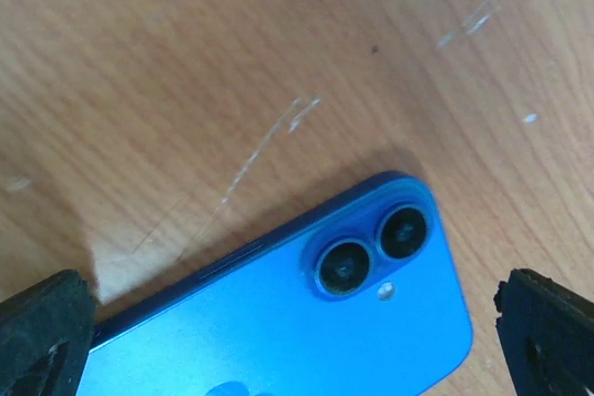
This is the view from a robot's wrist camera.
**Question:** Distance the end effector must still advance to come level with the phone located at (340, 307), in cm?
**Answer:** 1.3cm

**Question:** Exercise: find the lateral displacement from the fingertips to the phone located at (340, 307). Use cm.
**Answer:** 1.2cm right

